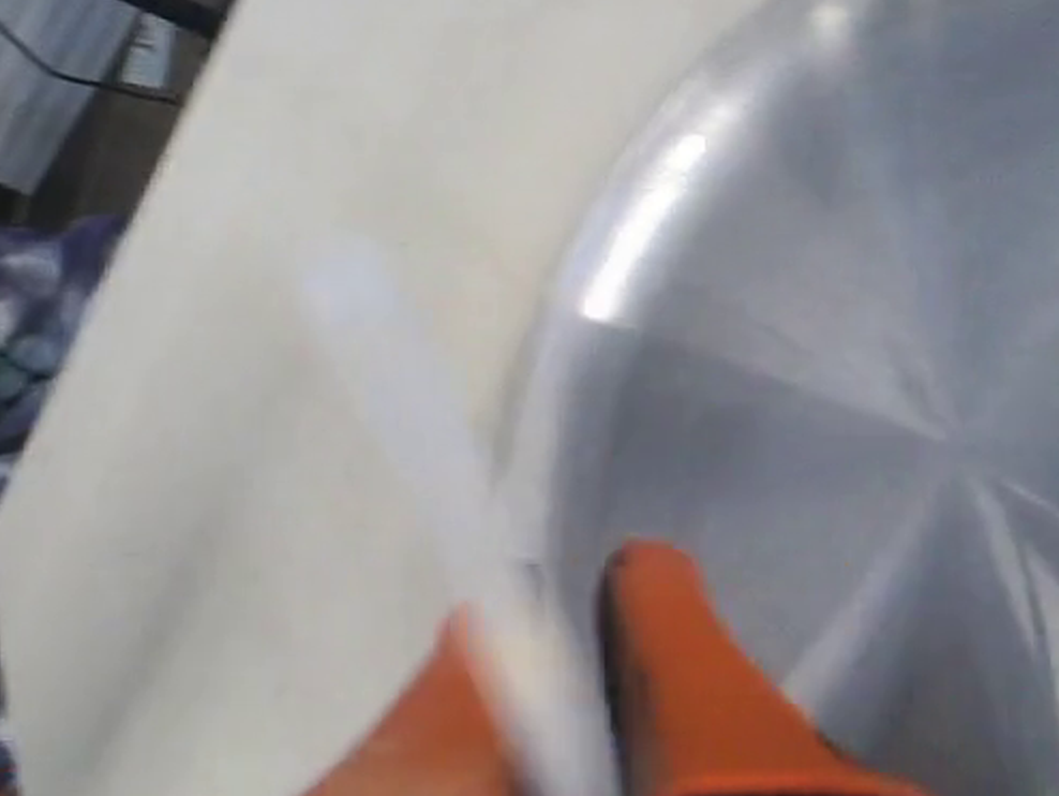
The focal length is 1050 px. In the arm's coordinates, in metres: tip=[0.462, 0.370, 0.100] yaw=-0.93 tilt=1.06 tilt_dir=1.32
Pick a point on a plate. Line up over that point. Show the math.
Plate: pixel (892, 267)
Going straight down, the gripper lands at: (1021, 706)
Offset right in the image ≈ -0.016 m
Offset up in the image ≈ 0.094 m
Image right, in the arm's axes = (cos(yaw), sin(yaw)) = (cos(-0.93), sin(-0.93)) = (0.598, -0.802)
Image up, in the arm's axes = (-sin(yaw), cos(yaw)) = (0.802, 0.598)
Move = offset right × image right + offset up × image up = -0.016 × (0.598, -0.802) + 0.094 × (0.802, 0.598) = (0.066, 0.069) m
Goal = tip + move = (0.462, 0.370) + (0.066, 0.069) = (0.528, 0.439) m
Distance to move = √(0.066² + 0.069²) = 0.095 m
Lined up already (within 0.02 m)? 0.095 ≥ 0.02, so no
